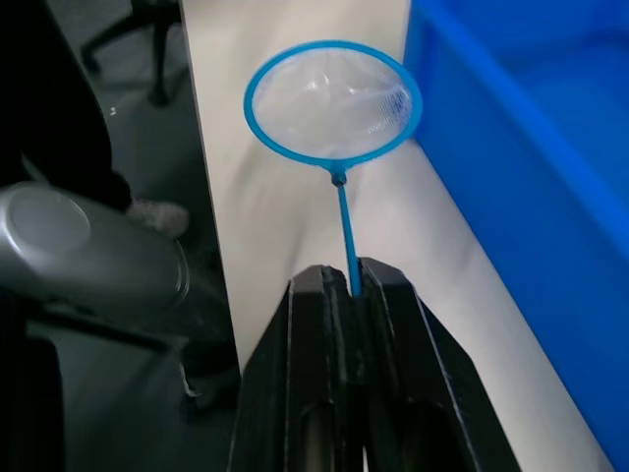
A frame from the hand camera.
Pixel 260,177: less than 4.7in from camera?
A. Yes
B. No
B.
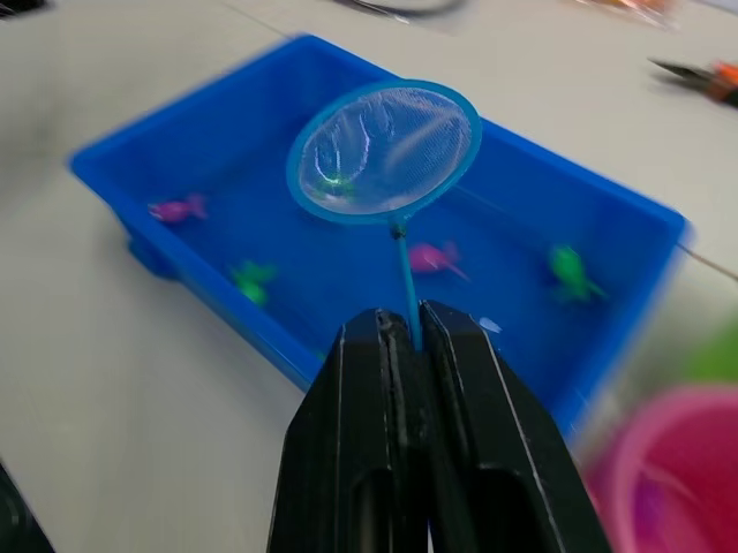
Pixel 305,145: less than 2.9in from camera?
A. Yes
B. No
B.
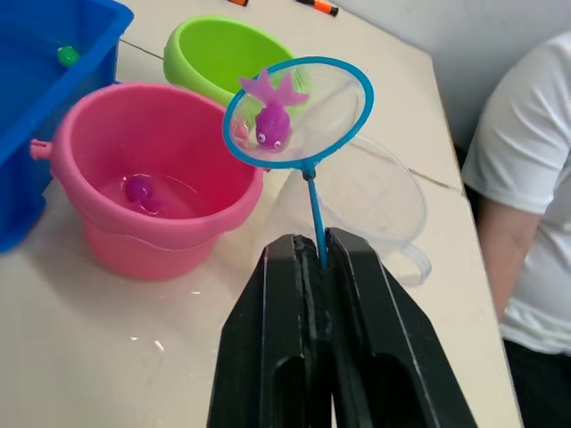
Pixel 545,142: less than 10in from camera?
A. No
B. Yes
A.
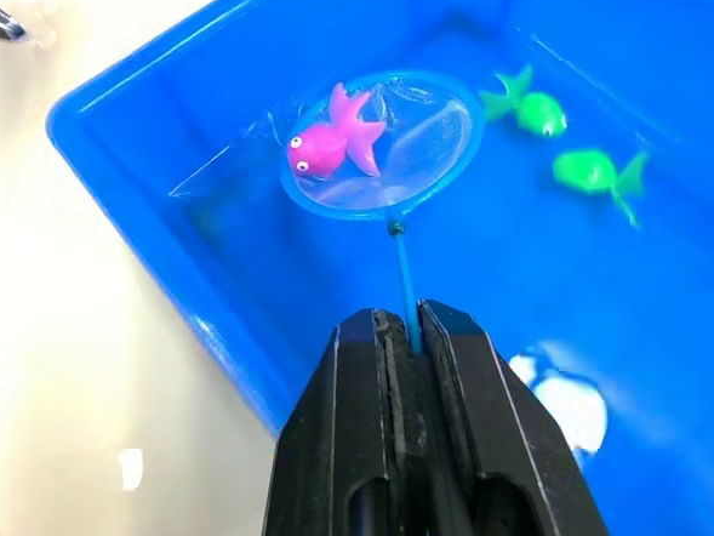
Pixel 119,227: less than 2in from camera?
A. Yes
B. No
B.
